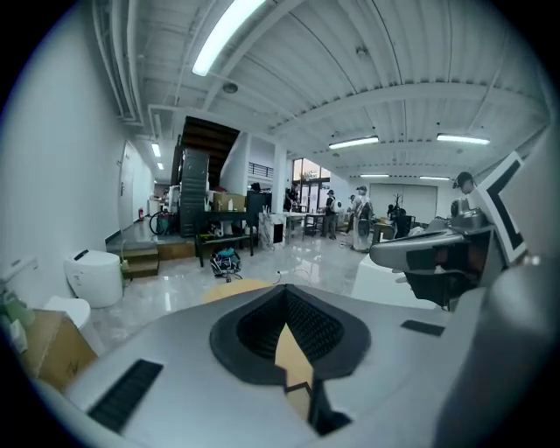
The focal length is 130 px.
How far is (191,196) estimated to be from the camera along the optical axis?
84.64 inches

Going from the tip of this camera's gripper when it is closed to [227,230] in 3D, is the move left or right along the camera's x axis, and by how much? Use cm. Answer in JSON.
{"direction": "left", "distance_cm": 117.2}

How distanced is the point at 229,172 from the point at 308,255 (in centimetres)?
292.8

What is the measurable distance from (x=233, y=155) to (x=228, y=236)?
2285 mm

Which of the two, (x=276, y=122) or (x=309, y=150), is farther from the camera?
(x=309, y=150)

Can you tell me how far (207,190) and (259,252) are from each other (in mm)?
1643

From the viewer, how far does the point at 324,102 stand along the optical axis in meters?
1.793

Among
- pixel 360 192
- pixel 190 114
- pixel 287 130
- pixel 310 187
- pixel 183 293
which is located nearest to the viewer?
pixel 183 293

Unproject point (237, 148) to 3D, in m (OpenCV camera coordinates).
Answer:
(-1.175, -1.903, 3.063)

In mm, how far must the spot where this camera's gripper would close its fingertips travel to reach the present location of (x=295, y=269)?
2060

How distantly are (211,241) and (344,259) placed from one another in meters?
2.510

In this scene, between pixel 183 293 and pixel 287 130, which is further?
pixel 287 130

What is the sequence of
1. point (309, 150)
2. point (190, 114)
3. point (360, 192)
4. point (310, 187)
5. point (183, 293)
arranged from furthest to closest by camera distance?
point (310, 187) > point (309, 150) > point (360, 192) > point (190, 114) > point (183, 293)

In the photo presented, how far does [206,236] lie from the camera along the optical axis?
2081 mm

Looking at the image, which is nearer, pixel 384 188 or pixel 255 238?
pixel 255 238

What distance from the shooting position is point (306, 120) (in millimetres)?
2152

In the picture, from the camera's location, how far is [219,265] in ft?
5.561

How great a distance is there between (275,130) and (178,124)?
2.183 metres

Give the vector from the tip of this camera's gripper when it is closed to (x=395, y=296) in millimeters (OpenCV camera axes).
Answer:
(850, 519, 640)

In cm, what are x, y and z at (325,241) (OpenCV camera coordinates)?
(130.3, 59.0, 387.7)

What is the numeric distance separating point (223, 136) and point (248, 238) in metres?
2.436

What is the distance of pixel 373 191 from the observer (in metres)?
4.692

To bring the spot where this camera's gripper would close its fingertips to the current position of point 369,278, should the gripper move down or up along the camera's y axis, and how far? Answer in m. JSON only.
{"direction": "down", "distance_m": 0.417}

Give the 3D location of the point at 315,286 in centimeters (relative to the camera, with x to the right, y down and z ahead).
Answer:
(42.3, 84.8, 159.5)

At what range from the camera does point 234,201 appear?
2536 mm

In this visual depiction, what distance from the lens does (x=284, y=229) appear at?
2.977 meters

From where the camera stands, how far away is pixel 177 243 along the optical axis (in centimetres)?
188.2
